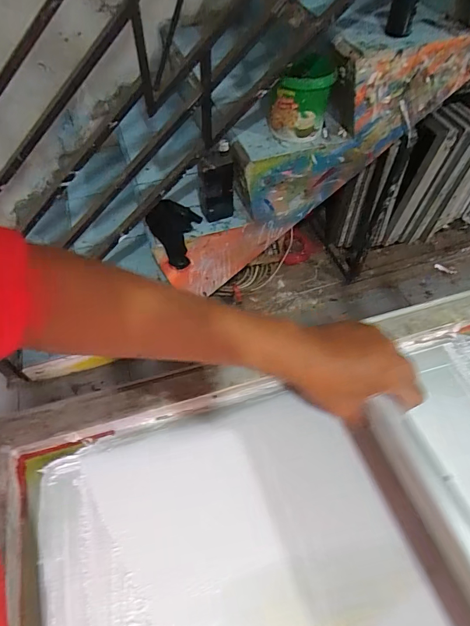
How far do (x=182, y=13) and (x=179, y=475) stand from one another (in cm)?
164.0

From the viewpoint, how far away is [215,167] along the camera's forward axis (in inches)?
40.74

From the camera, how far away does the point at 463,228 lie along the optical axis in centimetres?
172.9

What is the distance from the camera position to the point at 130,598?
34.1 centimetres

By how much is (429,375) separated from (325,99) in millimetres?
748

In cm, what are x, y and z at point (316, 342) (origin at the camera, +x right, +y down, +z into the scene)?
(6.8, 2.4, 32.1)

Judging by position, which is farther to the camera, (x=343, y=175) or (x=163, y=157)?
(x=163, y=157)

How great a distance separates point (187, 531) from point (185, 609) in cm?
6.0

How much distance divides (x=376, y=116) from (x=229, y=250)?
540mm

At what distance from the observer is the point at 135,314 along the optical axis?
294 millimetres

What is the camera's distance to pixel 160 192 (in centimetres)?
102.2

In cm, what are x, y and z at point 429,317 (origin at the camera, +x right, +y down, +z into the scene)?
(24.2, 0.5, 48.4)

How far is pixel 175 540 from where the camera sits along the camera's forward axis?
370 millimetres

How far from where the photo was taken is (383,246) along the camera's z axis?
165.9cm

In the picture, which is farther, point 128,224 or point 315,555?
point 128,224

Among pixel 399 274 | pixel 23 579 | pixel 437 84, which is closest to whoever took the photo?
pixel 23 579

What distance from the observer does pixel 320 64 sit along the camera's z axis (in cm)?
96.5

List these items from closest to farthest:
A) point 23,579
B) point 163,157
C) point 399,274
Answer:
point 23,579
point 163,157
point 399,274

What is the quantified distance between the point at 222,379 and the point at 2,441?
0.760ft

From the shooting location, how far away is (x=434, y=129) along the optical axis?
1.261 metres

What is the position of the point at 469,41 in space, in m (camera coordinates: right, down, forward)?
(0.544, -0.629, 0.903)

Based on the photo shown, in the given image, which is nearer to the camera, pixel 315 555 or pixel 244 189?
pixel 315 555

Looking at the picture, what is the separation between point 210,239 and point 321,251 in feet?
2.223
